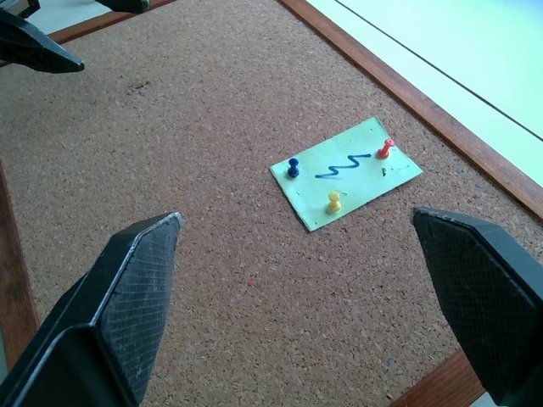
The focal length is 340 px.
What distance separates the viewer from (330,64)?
0.266 metres

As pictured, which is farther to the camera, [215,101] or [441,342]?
[215,101]

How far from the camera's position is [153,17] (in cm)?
31.5

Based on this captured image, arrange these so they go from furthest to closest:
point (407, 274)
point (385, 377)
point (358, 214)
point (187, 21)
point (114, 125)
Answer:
point (187, 21) → point (114, 125) → point (358, 214) → point (407, 274) → point (385, 377)

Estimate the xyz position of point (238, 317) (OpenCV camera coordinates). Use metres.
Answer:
(-0.015, 0.059, 0.173)

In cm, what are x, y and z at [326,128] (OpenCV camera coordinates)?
(4.1, -5.2, 23.4)

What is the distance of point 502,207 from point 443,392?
0.367 ft

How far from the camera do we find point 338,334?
166 mm

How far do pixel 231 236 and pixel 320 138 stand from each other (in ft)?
0.302

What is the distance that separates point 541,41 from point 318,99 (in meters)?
0.209

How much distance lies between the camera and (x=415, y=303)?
0.171 metres

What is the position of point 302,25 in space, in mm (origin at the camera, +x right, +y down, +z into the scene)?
(31, -157, 293)

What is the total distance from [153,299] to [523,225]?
0.206 meters

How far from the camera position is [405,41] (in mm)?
295

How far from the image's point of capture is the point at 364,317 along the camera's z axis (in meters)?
0.169

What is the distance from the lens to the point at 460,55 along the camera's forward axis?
28.2 centimetres

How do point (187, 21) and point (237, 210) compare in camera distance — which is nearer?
point (237, 210)

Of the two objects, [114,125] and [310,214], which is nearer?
[310,214]

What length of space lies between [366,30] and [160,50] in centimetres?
18.7

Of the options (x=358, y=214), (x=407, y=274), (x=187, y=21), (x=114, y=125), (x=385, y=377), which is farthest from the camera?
(x=187, y=21)

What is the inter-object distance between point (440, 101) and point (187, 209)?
20.7cm

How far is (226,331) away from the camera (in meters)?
0.170

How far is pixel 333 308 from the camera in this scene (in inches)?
6.79
